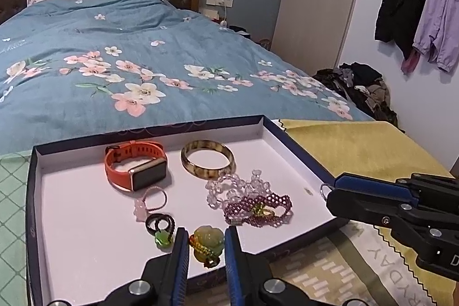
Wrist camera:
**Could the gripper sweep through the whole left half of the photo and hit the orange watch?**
yes

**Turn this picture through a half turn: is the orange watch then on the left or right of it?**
right

